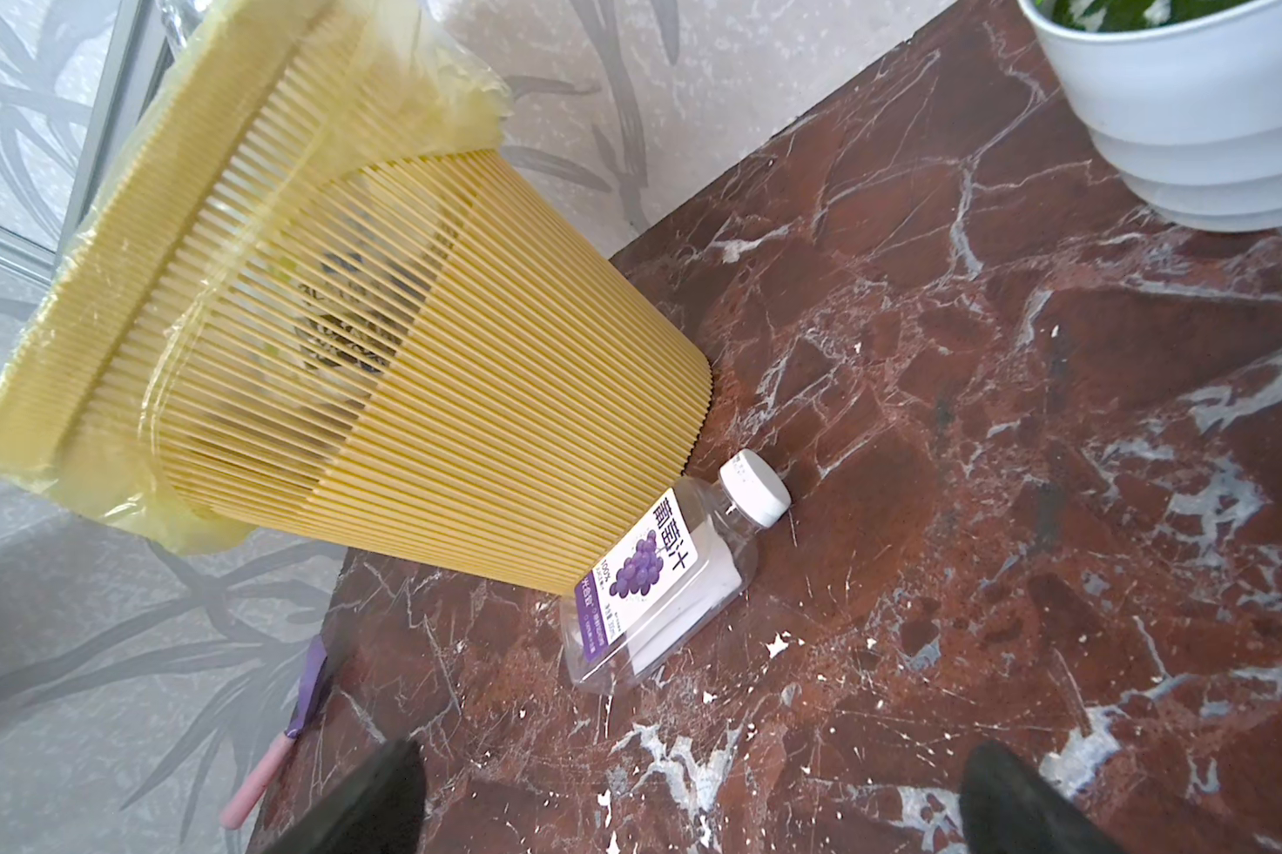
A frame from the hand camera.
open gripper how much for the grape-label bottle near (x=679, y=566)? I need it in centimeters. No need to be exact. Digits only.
7
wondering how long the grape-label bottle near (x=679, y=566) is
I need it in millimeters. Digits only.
161
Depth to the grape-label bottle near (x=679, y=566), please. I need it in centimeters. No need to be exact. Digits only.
32
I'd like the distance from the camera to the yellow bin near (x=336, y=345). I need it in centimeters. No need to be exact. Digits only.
25
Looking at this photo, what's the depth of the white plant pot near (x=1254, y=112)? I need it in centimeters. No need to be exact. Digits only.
18
